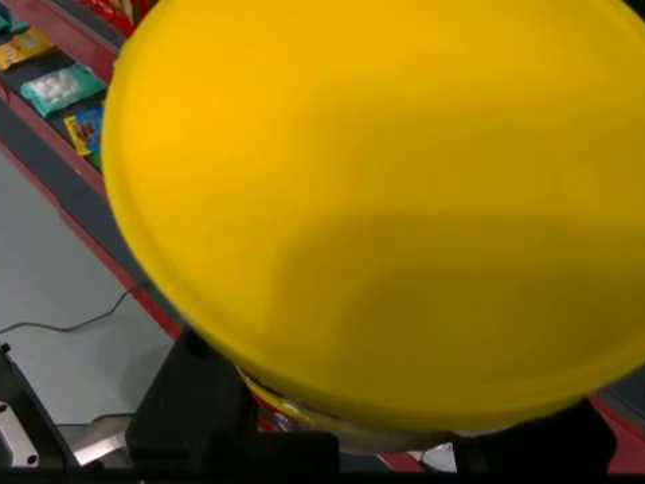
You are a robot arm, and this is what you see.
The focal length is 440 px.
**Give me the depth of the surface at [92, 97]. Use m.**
1.050

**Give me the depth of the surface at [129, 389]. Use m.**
1.171

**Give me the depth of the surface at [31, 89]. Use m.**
1.015

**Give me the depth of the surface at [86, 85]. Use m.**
1.038

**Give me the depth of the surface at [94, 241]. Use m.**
1.313

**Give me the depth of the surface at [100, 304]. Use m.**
1.289

